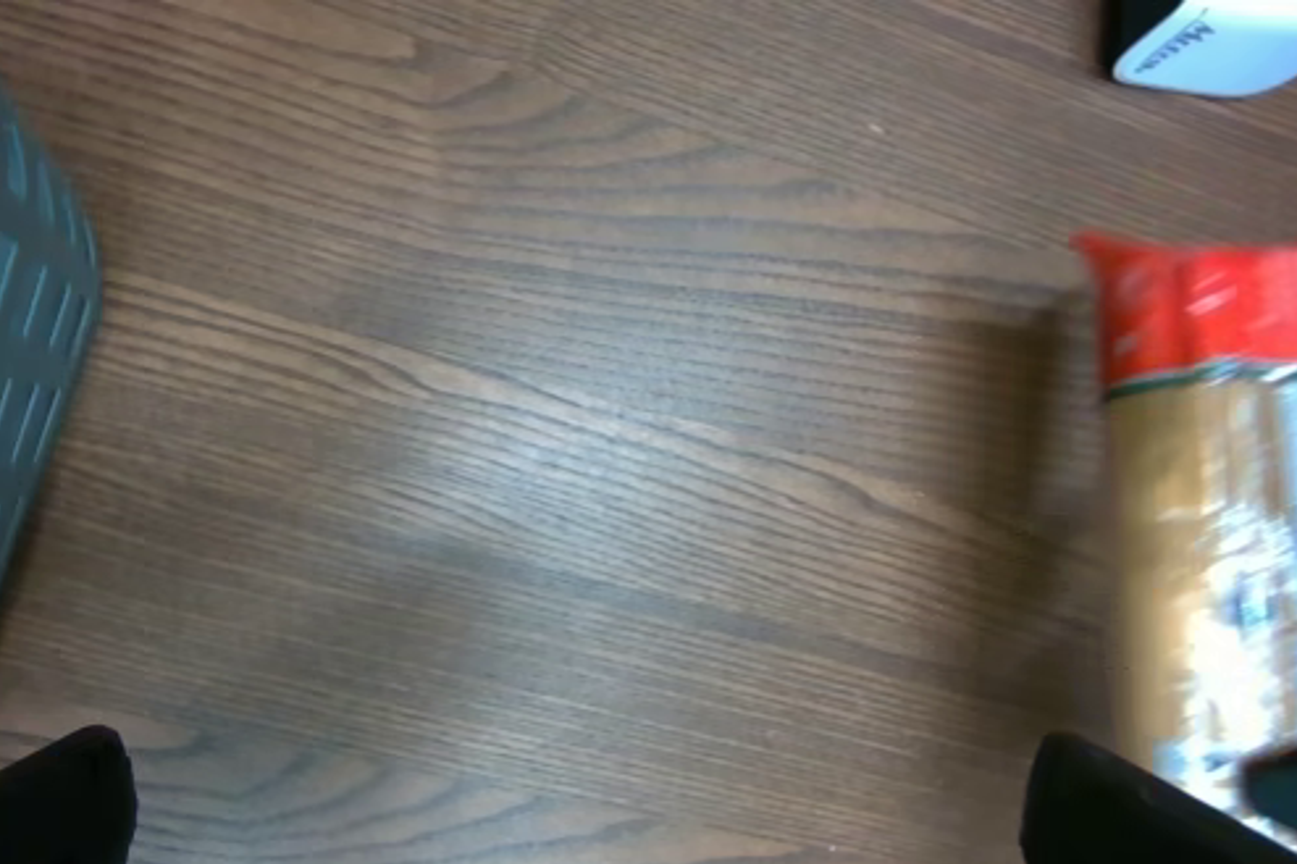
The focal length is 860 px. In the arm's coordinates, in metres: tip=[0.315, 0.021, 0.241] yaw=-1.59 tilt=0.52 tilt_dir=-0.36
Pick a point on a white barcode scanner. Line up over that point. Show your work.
White barcode scanner: pixel (1209, 48)
Going straight down, the gripper lands at: (447, 577)
Offset right in the picture ≈ 0.324 m
Offset up in the picture ≈ 0.230 m
Picture right, in the arm's axes = (cos(yaw), sin(yaw)) = (cos(-1.59), sin(-1.59)) = (-0.019, -1.000)
Picture up, in the arm's axes = (-sin(yaw), cos(yaw)) = (1.000, -0.019)
Move = offset right · picture right + offset up · picture up = 0.324 · (-0.019, -1.000) + 0.230 · (1.000, -0.019) = (0.224, -0.328) m
New position = tip + move = (0.315, 0.021) + (0.224, -0.328) = (0.539, -0.307) m
Distance to move = √(0.224² + (-0.328)²) = 0.397 m
Lined up already (within 0.02 m)? 0.397 ≥ 0.02, so no
